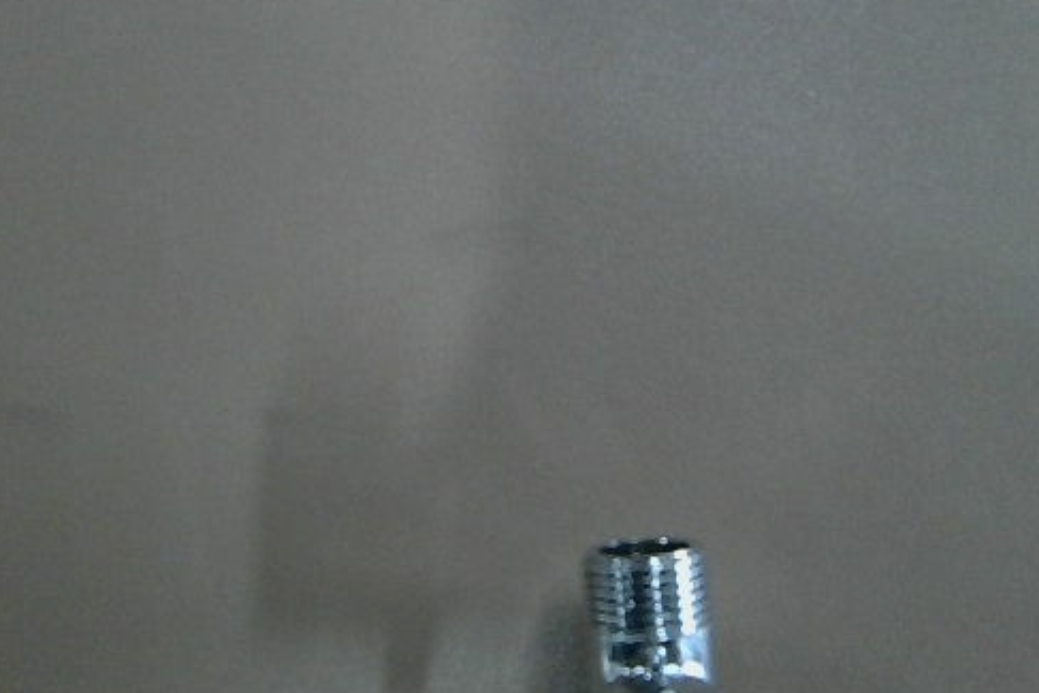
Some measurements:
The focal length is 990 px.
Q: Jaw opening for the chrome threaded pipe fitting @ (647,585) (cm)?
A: 1.8
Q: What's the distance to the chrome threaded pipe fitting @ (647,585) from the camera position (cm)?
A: 15.2
